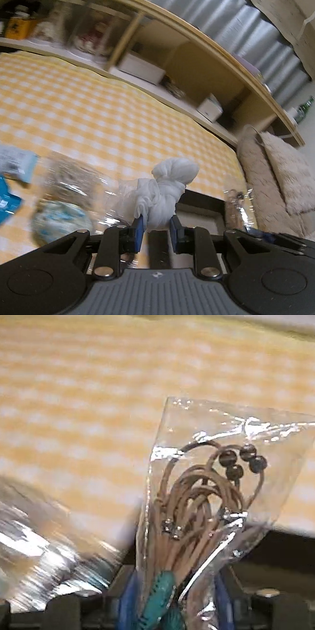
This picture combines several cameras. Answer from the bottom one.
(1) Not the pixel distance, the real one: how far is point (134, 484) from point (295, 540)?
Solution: roughly 18.0 cm
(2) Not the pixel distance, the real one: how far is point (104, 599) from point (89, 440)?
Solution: roughly 37.0 cm
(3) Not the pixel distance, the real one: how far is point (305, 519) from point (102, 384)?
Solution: roughly 30.6 cm
